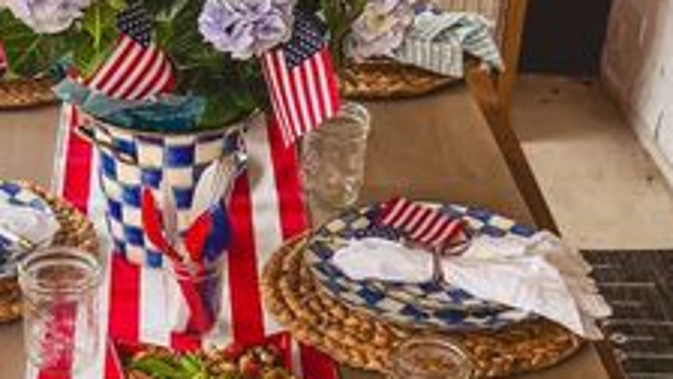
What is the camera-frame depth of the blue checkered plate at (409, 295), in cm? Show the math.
Edges: (308, 238), (530, 229)
Real size across the view ≈ 23.9 cm
Apparent size = sqrt((530 - 308)^2 + (238 - 229)^2) = 222 px
Focal length ≈ 1520 px
Distance from the camera = focal length * real size / apparent size = 1520 * 23.9 / 222 = 163.6 cm
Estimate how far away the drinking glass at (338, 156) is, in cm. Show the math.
Edges: (345, 101), (330, 221)
Real size across the view ≈ 14.8 cm
Apparent size = sqrt((345 - 330)^2 + (221 - 101)^2) = 121 px
Distance from the camera = focal length * real size / apparent size = 1520 * 14.8 / 121 = 185.9 cm
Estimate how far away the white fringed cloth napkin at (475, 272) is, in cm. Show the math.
Edges: (340, 244), (609, 312)
Real size across the view ≈ 30.3 cm
Apparent size = sqrt((609 - 340)^2 + (312 - 244)^2) = 277 px
Distance from the camera = focal length * real size / apparent size = 1520 * 30.3 / 277 = 166.3 cm
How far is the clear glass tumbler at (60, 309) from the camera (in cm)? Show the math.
Edges: (60, 244), (60, 372)
Real size across the view ≈ 13.0 cm
Apparent size = 372 - 244 = 128 px
Distance from the camera = focal length * real size / apparent size = 1520 * 13.0 / 128 = 154.4 cm
